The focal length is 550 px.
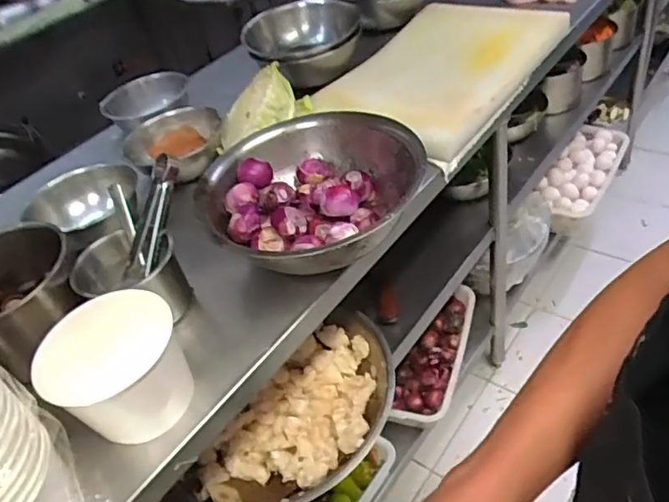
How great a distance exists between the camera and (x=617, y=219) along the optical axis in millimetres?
1783

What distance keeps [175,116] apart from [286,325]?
1.560ft

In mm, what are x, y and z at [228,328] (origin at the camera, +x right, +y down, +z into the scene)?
(-145, 107, 763)

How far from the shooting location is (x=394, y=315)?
1.052m

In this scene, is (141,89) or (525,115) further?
(525,115)

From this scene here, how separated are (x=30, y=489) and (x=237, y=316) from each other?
0.351 meters

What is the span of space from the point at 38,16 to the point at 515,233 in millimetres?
1503

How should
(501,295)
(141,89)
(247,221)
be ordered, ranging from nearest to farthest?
(247,221), (141,89), (501,295)

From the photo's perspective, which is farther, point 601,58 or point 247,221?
point 601,58

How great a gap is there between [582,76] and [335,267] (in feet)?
3.754

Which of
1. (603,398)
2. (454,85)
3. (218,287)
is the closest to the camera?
(603,398)

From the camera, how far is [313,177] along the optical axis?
781 millimetres

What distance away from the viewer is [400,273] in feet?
3.603

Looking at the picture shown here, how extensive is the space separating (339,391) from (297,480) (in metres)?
0.156

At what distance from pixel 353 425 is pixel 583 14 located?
903mm

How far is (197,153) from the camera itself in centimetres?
85.3

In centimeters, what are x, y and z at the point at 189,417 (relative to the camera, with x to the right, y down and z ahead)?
(-16.2, 18.6, 61.9)

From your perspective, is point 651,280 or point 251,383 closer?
point 651,280

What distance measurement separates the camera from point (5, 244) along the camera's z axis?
0.708m

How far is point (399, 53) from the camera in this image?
1.035 metres

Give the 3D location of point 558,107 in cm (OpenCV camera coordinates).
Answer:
(58.0, -37.2, 142.4)

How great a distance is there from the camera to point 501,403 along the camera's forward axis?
1.442 metres

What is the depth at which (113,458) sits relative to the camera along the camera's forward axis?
0.571 m
